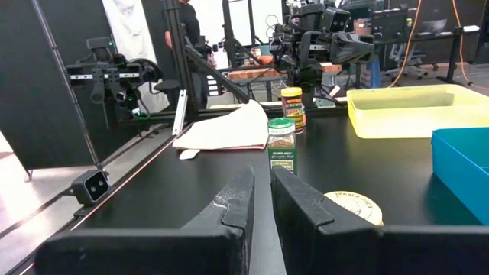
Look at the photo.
- To grab the yellow lid at <355, 202>, should the gripper head left or right in the camera's view?
A: left
B: right
- B
- If I pad the canvas so the blue bin at <464, 172> ends up centred, which side needs no padding, left or right?
A: right
B: left
- B
- Reading the photo left to right like a line of English text, do you come to the yellow lid at <355, 202> after or before the photo's centre?
A: before
B: after
- B
- Subtracting the camera distance of the green-lidded jar at <283, 152> from that of the yellow lid at <355, 202>, is the result negative or positive?
A: negative
B: positive
- A
